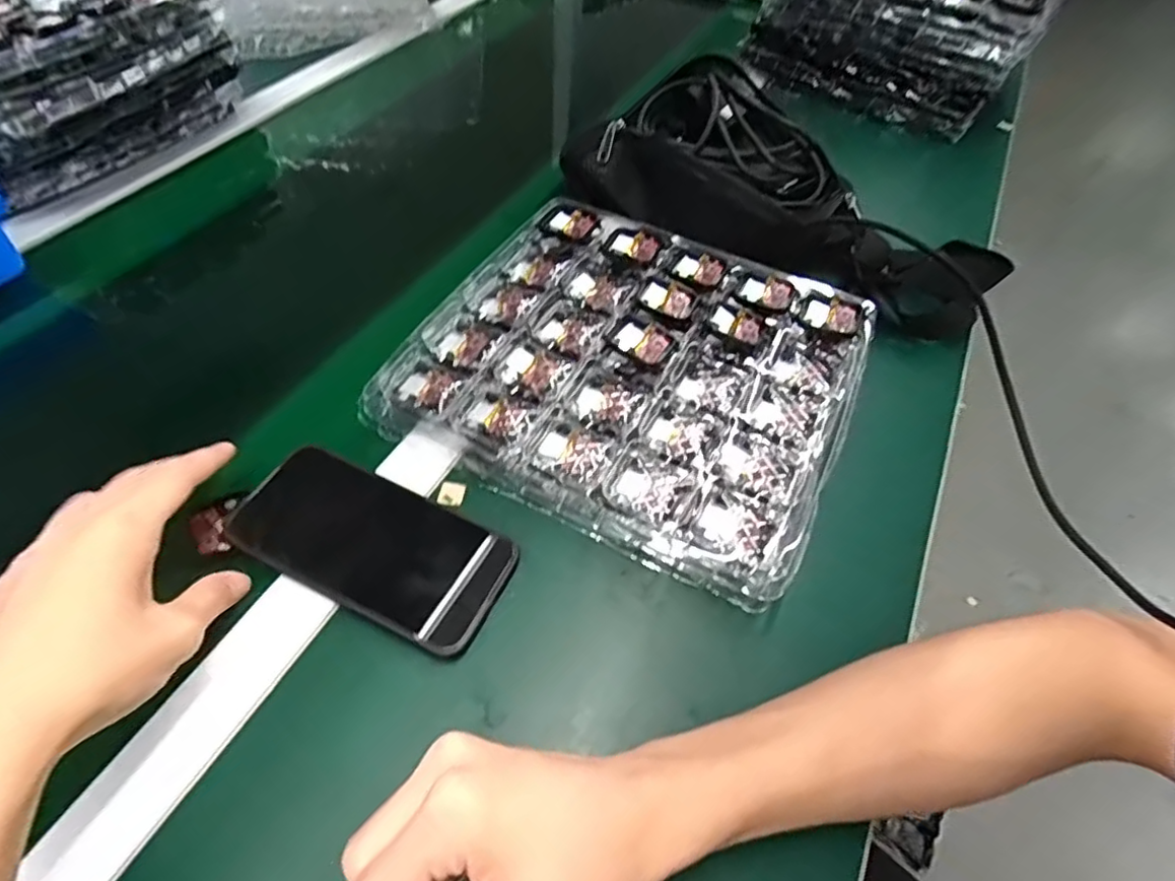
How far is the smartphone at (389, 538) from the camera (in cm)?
37.7
